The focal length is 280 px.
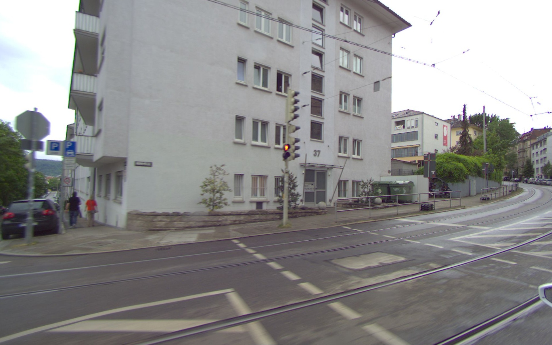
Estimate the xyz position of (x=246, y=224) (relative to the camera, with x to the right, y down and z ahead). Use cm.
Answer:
(-120, 181, 1072)

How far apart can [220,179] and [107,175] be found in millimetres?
7565

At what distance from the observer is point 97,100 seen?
1248 centimetres

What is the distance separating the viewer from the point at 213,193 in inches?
453

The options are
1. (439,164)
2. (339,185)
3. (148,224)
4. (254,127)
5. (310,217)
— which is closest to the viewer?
(148,224)

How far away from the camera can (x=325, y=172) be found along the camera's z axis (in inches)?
691

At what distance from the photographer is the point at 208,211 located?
1050cm

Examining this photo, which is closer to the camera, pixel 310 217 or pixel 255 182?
pixel 310 217

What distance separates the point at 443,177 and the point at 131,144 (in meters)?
25.7

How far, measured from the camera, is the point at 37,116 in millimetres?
9192

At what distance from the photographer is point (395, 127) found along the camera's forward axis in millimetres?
69715

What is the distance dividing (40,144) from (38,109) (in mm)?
1073

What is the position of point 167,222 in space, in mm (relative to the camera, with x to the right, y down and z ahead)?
(-3911, 1623, 10040)

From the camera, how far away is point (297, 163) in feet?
52.8

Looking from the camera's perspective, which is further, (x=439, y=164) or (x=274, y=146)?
(x=439, y=164)

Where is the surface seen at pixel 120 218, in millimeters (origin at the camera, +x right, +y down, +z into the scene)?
(-6350, 1713, 11367)

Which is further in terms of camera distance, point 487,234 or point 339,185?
point 339,185

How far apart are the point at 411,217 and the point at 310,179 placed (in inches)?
235

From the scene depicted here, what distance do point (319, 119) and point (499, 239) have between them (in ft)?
36.8

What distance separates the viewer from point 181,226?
1010 cm

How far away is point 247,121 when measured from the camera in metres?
14.1

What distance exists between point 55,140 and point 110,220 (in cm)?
407

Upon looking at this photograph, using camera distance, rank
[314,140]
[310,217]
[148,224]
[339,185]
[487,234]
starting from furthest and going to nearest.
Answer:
1. [339,185]
2. [314,140]
3. [310,217]
4. [148,224]
5. [487,234]
